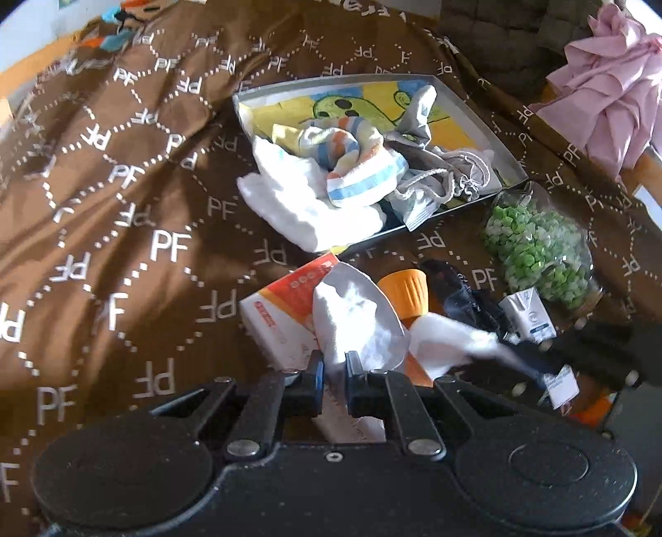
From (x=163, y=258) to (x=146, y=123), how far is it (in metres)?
0.184

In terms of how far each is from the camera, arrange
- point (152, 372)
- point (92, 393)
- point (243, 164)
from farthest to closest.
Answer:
1. point (243, 164)
2. point (152, 372)
3. point (92, 393)

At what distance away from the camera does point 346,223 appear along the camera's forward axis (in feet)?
0.853

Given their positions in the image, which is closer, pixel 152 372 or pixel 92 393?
pixel 92 393

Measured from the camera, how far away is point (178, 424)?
0.064m

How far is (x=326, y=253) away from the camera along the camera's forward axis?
22.9cm

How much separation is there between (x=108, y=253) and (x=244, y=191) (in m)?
0.128

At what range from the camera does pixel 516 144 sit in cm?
41.4

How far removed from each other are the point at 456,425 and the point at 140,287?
0.220 metres

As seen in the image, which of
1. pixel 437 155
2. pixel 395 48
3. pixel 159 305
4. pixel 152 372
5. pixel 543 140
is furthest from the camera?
pixel 395 48

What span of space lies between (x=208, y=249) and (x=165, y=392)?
12.4 centimetres

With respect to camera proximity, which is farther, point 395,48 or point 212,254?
point 395,48

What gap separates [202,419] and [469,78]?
643 mm

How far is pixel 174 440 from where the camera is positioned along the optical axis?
56 millimetres

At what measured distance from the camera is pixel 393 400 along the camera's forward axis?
8.3 cm

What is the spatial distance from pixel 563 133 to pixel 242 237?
525 millimetres

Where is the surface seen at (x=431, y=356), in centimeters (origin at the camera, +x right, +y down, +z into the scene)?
(6.1, 4.5, 18.6)

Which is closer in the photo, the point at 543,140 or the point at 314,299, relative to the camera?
the point at 314,299

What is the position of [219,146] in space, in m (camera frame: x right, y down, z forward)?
(-0.133, -0.160, 0.314)

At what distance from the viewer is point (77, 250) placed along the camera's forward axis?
0.614 ft

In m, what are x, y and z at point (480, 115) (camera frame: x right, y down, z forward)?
(0.245, -0.286, 0.424)

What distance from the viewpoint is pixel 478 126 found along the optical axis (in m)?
0.409

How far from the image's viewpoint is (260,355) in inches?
8.52
